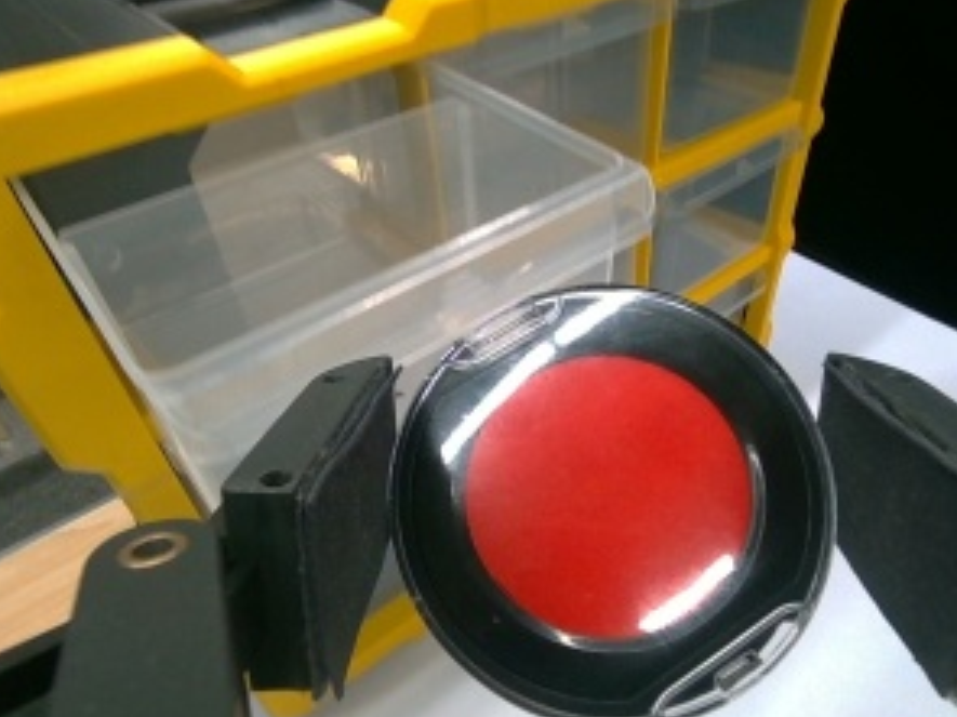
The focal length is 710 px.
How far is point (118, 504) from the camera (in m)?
0.484
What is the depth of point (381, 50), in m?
0.207
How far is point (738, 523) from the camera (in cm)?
7.9
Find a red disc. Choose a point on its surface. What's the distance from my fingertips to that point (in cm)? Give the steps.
Where the fingertips would meet: pixel (592, 410), depth: about 11.4 cm
Red disc: pixel (611, 501), depth: about 8.0 cm
Ahead = object depth - fingertip depth = 8.0 - 11.4 = -3.4 cm
Right of the fingertips: about -0.1 cm
Down from the fingertips: about 0.8 cm
Total distance = sqrt(ahead^2 + right^2 + down^2) = sqrt((-3.4)^2 + (-0.1)^2 + 0.8^2) = 3.5 cm
